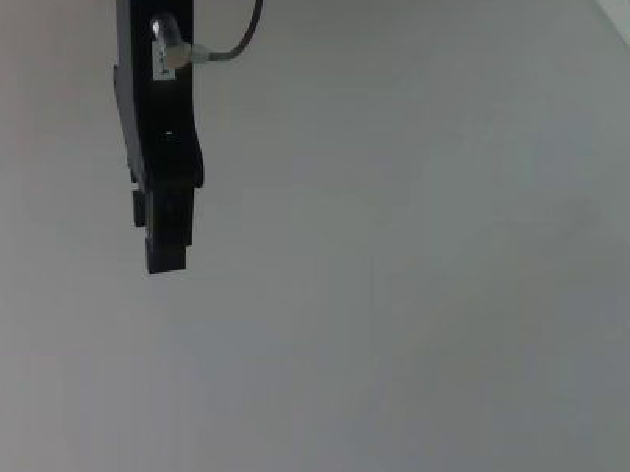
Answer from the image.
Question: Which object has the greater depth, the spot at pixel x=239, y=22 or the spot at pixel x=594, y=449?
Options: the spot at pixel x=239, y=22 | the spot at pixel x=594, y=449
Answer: the spot at pixel x=239, y=22

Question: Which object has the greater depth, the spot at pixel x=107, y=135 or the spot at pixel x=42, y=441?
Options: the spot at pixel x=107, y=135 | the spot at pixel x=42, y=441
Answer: the spot at pixel x=107, y=135

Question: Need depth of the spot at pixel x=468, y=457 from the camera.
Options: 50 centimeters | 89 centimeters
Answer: 50 centimeters

